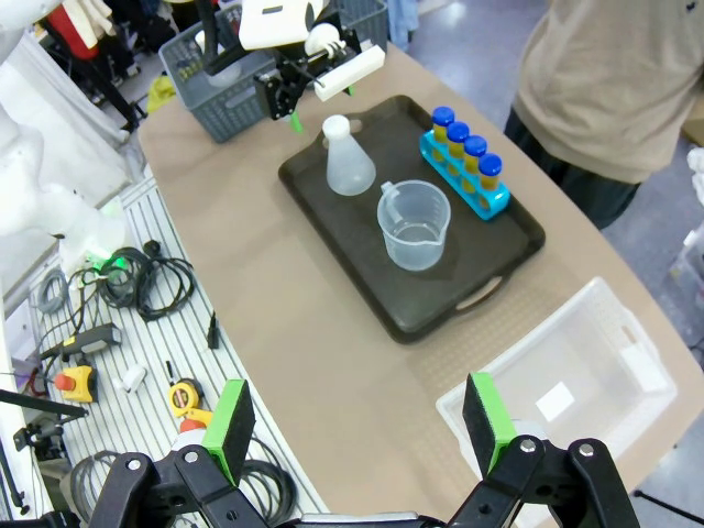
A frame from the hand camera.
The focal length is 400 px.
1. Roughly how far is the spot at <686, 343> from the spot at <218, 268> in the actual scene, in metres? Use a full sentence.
Measured in 3D, the distance from the spot at <686, 343> to the spot at <218, 268> is 1.749m.
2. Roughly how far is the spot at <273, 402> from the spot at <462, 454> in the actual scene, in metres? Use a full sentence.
Measured in 3D, the distance from the spot at <273, 402> to the spot at <462, 454> is 0.287m.
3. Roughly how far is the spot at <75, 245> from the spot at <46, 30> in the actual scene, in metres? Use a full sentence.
Measured in 3D, the distance from the spot at <75, 245> to the spot at <46, 30> is 1.365m.
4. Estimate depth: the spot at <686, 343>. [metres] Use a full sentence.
Looking through the camera, the spot at <686, 343> is about 1.228m away.
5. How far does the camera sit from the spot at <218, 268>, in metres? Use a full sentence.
Looking through the camera, the spot at <218, 268> is about 0.668m away.
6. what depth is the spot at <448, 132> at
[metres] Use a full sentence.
The depth at the spot at <448, 132> is 0.554m.
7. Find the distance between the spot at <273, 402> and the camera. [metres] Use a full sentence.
The distance between the lens and the spot at <273, 402> is 0.573m.
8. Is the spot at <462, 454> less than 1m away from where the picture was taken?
Yes.
